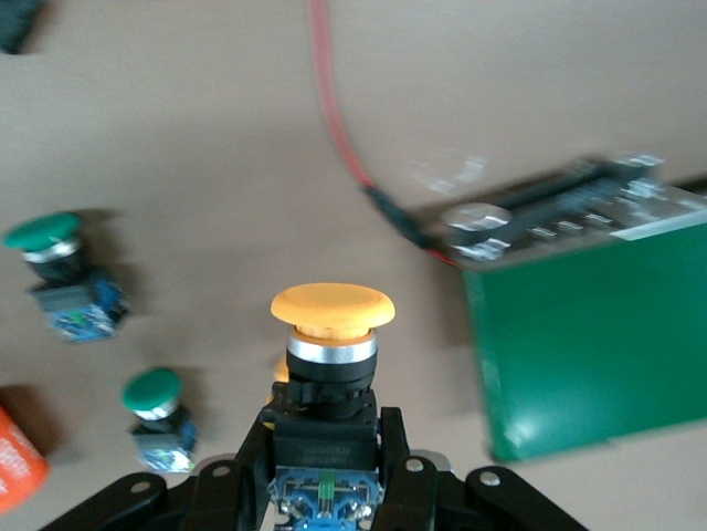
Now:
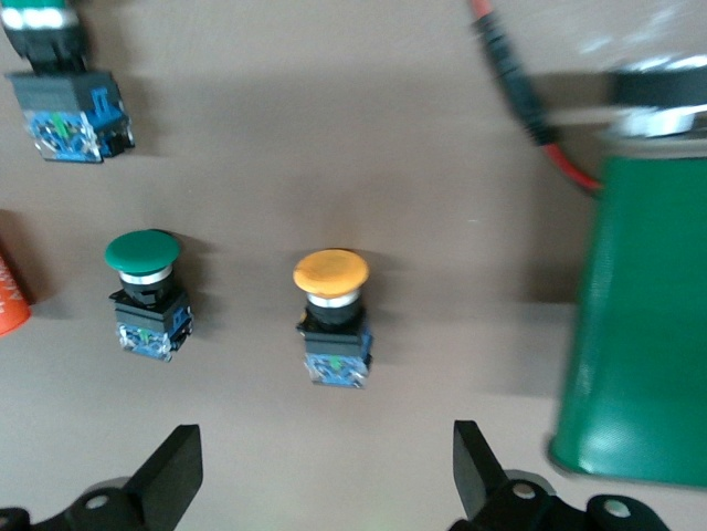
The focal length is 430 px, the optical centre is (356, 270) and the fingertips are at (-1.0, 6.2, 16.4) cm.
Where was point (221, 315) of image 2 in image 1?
[220, 419]
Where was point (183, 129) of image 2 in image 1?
[166, 290]
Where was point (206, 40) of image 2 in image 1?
[174, 230]
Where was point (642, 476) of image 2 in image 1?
[556, 447]
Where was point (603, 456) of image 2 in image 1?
[525, 441]
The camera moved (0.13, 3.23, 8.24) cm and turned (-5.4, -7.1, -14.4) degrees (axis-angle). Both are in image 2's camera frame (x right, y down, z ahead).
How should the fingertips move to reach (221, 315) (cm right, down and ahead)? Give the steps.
In image 1: (220, 419)
Lens distortion: small
Corrected for the turn = (220, 419) rotated by (5.4, 7.1, 14.4) degrees = (253, 342)
Shift in x = 253 − 221 = 32 px
Pixels from centre = 253 − 356 = -103 px
Depth = (focal length × move right − pixels from centre × move ahead) / shift = (430 × 0.13 − (-103) × 8.24) / 32 = (55.9 − (-848.72)) / 32 = 904.62 / 32 = 28.3 cm
Right of the camera = (x − centre x) × depth / focal length = (221 − 356) × 28.3 / 430 = -8.9 cm
Down from the camera = (y − centre y) × depth / focal length = (315 − 270) × 28.3 / 430 = 3.0 cm
Offset = (right, down, depth) − fingertips = (-8.9, 3.0, 28.3) − (-1.0, 6.2, 16.4) = (-7.9, -3.2, 11.9) cm
Would closing now pinch that exact spot? no
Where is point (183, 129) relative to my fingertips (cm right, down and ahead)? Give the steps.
In image 1: (166, 290)
Lens distortion: small
Corrected for the turn = (166, 290) rotated by (5.4, 7.1, 14.4) degrees = (231, 210)
Shift in y = 210 − 129 = 81 px
Pixels from centre = 210 − 270 = -60 px
Depth = (focal length × move down − pixels from centre × move ahead) / shift = (430 × 3.23 − (-60) × 8.24) / 81 = (1388.9 − (-494.4)) / 81 = 1883.3 / 81 = 23.3 cm
Right of the camera = (x − centre x) × depth / focal length = (183 − 356) × 23.3 / 430 = -9.4 cm
Down from the camera = (y − centre y) × depth / focal length = (129 − 270) × 23.3 / 430 = -7.6 cm
Offset = (right, down, depth) − fingertips = (-9.4, -7.6, 23.3) − (-1.0, 6.2, 16.4) = (-8.4, -13.8, 6.9) cm
Would closing now pinch that exact spot? no
